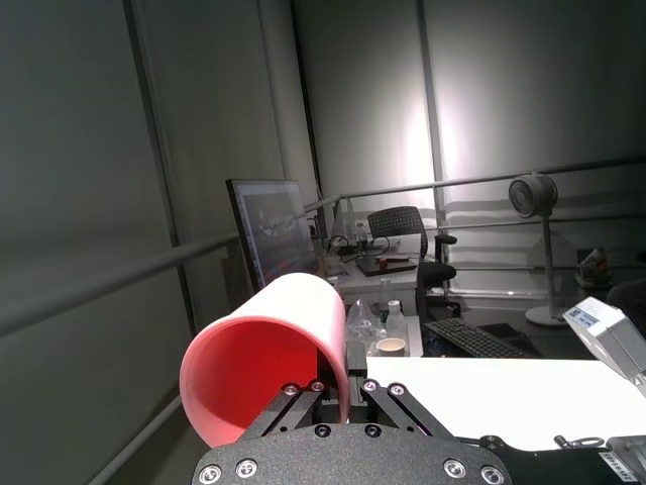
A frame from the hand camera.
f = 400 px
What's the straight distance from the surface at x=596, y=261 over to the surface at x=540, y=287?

Around 639 mm

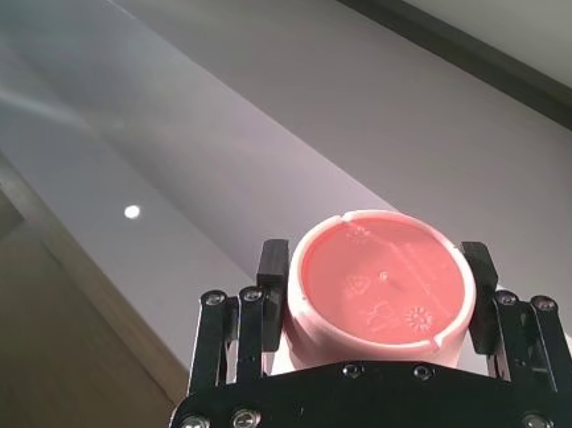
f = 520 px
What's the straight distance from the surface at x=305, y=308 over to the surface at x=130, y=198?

Around 1373 mm

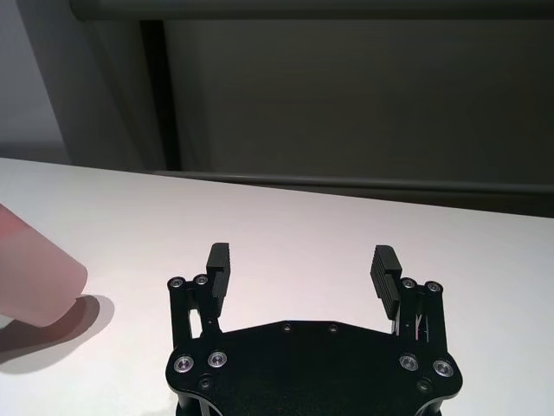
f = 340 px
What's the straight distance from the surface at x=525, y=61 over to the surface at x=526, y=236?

Around 623 mm

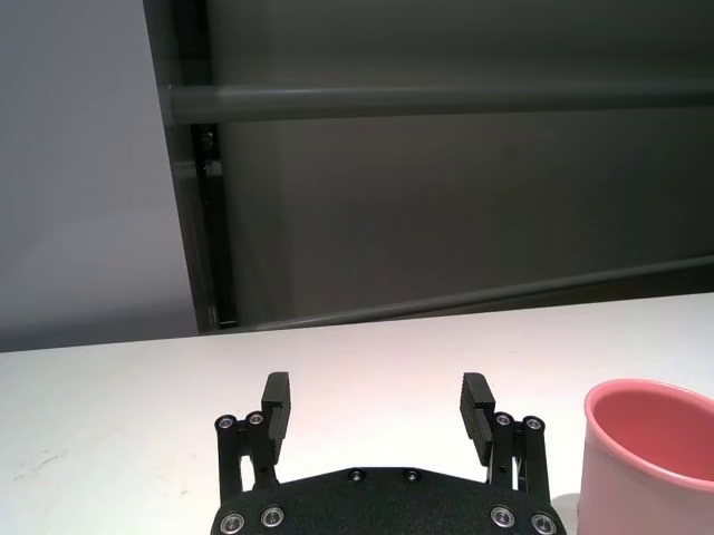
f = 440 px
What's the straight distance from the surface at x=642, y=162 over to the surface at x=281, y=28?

Around 908 mm

